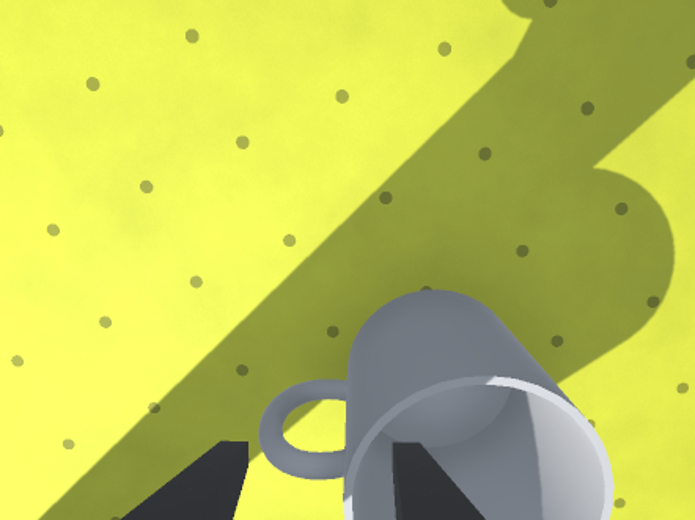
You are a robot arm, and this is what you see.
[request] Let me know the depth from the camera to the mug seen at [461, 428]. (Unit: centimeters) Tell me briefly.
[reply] The mug seen at [461, 428] sits 29.2 cm from the camera.
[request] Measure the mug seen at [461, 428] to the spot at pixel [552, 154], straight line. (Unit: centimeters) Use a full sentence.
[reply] From the mug seen at [461, 428] to the spot at pixel [552, 154] it is 15.2 cm.
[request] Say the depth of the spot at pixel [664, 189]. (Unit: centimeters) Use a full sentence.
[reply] The distance between the lens and the spot at pixel [664, 189] is 26.9 cm.
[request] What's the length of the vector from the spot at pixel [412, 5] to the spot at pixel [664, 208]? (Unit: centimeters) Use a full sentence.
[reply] The straight-line distance between the spot at pixel [412, 5] and the spot at pixel [664, 208] is 16.2 cm.
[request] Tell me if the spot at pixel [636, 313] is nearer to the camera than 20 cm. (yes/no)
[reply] no
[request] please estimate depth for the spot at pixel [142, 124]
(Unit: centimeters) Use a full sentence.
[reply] The spot at pixel [142, 124] appears at a camera distance of 26.6 cm.
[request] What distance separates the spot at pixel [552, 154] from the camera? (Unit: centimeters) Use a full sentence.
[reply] Judging by eye, the spot at pixel [552, 154] is 26.6 cm from the camera.
